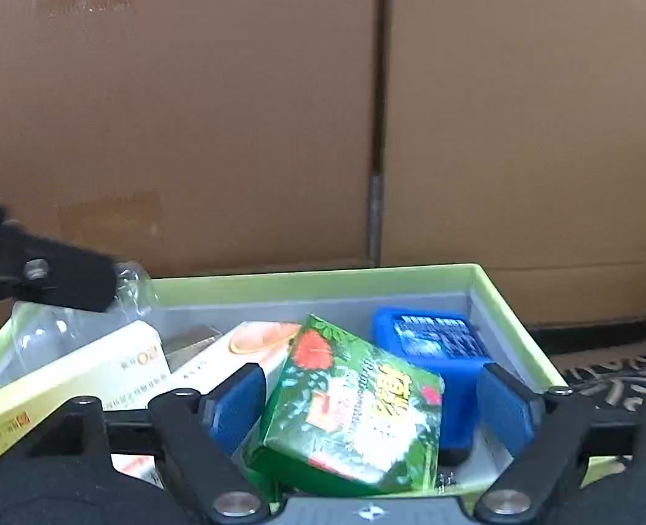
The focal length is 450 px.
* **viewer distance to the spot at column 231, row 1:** 9.0 in
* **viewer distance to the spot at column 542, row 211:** 11.8 in
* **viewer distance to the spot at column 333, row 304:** 10.7 in
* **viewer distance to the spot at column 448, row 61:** 10.1 in
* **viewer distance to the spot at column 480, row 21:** 9.7 in
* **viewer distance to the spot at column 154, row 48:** 9.2 in
